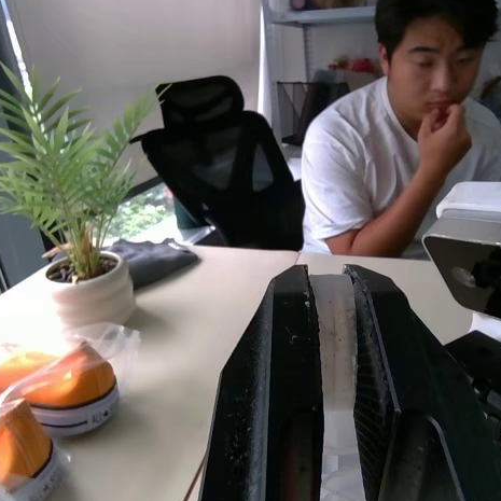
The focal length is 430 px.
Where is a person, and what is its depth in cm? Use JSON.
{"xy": [413, 130], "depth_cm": 83.3}
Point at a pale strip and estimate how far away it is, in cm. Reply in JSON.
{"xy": [334, 345], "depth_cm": 8.4}
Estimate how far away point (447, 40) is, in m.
0.70
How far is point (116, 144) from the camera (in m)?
0.42
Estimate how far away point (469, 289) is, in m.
0.15
